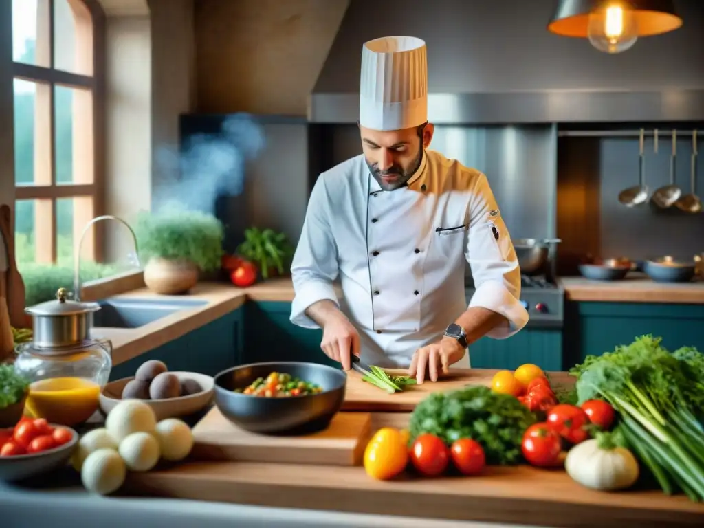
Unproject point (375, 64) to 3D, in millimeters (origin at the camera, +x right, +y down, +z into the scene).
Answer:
(65, -562, 2324)

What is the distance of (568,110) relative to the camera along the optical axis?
398cm

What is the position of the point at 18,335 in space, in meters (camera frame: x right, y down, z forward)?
(-1.01, 0.22, 2.50)

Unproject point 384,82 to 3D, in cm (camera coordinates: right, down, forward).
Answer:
(9, -51, 231)

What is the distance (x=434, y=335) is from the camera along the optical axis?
2.59 metres

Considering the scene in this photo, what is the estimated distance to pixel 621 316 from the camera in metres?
3.86

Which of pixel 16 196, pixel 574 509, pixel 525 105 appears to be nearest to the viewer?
pixel 574 509

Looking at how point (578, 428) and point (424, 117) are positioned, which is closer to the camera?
point (578, 428)

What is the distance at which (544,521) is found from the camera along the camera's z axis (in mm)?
1331

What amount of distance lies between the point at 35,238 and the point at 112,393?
6.84 ft

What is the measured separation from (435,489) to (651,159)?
3.51 m

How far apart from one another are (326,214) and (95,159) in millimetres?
1946

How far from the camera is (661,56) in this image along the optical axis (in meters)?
4.07

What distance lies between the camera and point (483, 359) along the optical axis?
12.7 feet

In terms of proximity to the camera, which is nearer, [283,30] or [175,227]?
[175,227]

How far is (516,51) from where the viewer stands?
4.16m

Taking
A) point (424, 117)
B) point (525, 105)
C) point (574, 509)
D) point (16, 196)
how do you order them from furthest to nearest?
point (525, 105)
point (16, 196)
point (424, 117)
point (574, 509)

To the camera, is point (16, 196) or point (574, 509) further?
point (16, 196)

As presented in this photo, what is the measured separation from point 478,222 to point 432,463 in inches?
47.4

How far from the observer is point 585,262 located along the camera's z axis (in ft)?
14.5

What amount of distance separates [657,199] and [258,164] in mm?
2126

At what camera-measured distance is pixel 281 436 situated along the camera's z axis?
1.56 meters

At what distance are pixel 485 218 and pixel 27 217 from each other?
2.06 m
